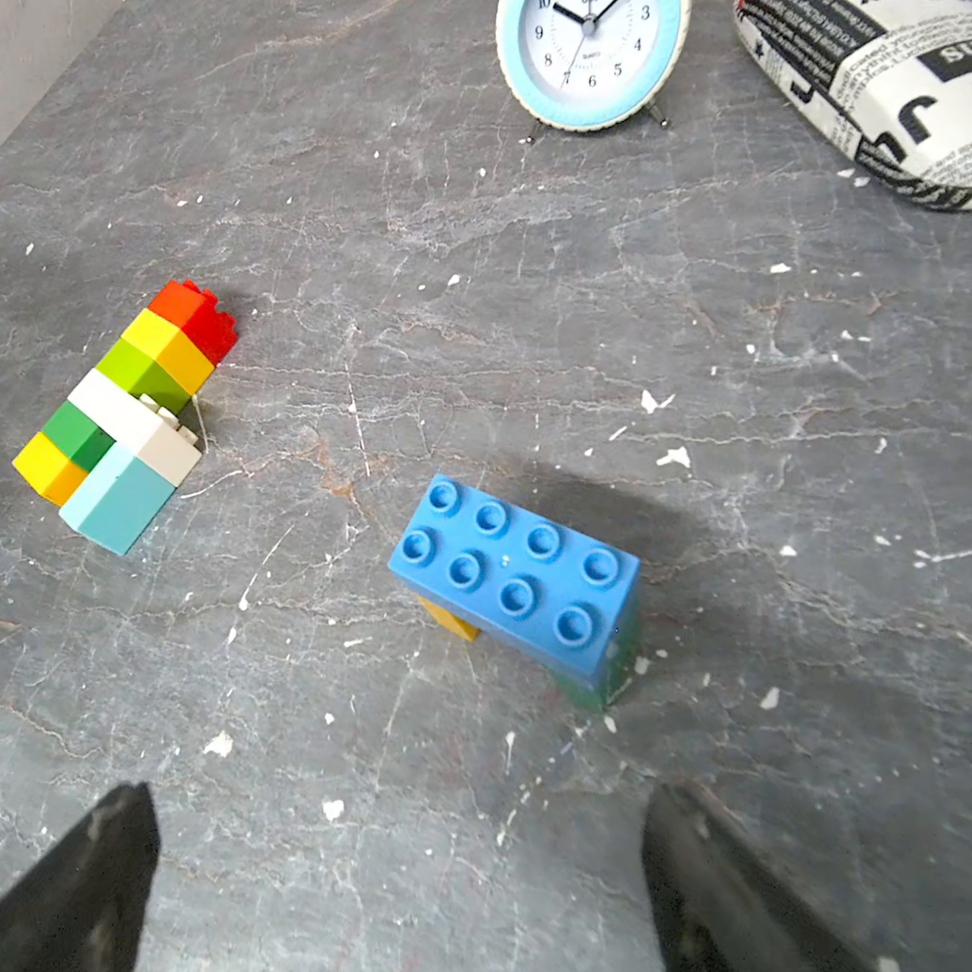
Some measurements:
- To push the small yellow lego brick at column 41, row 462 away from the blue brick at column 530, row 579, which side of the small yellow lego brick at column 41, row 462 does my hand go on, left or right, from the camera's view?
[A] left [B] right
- [B] right
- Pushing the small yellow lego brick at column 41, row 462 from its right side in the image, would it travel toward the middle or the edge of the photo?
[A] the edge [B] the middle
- [A] the edge
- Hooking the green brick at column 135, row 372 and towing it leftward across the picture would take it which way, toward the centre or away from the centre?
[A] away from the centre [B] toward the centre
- [A] away from the centre
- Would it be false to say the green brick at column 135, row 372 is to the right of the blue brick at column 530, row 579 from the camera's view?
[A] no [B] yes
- [B] yes
